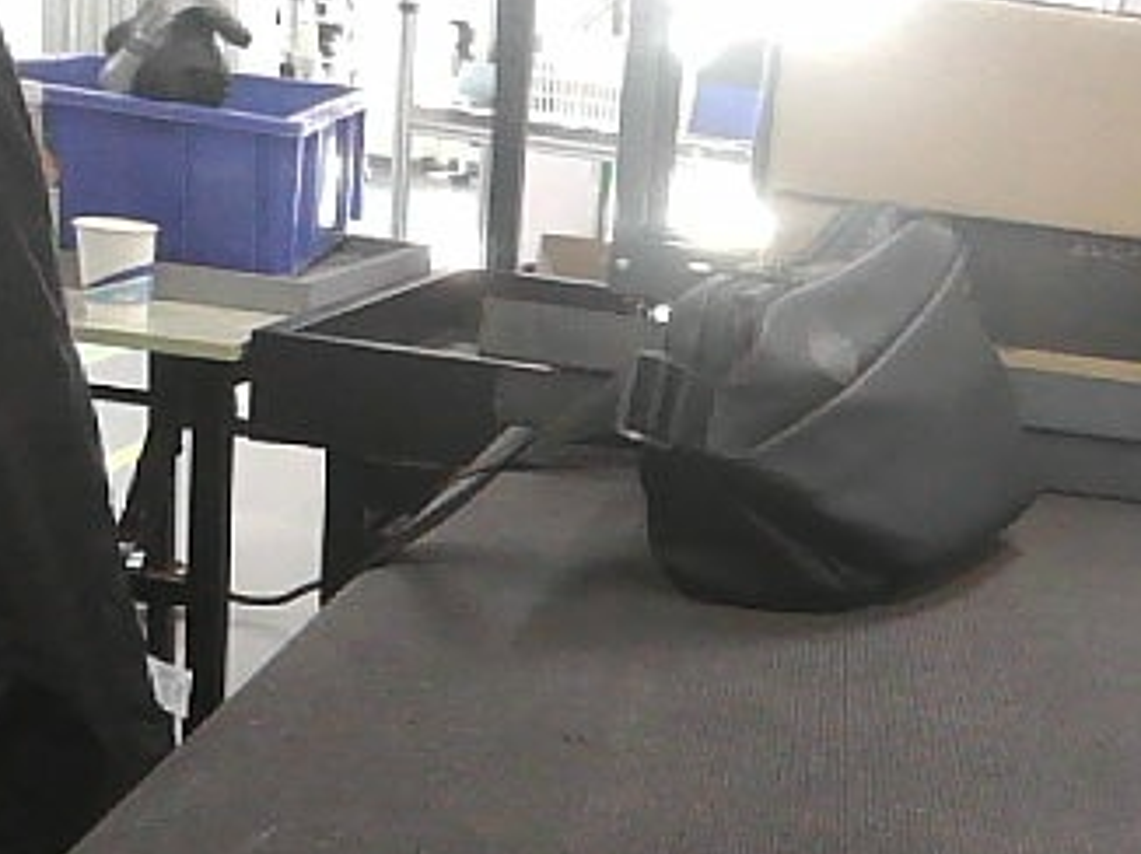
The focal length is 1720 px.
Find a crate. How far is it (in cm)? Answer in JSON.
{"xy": [204, 155], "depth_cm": 188.3}
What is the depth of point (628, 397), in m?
0.812
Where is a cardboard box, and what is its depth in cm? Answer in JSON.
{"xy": [1135, 169], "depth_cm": 124.8}
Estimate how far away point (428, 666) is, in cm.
70.9
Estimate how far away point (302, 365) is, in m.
0.952
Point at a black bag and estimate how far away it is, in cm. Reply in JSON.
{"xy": [824, 425], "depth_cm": 85.1}
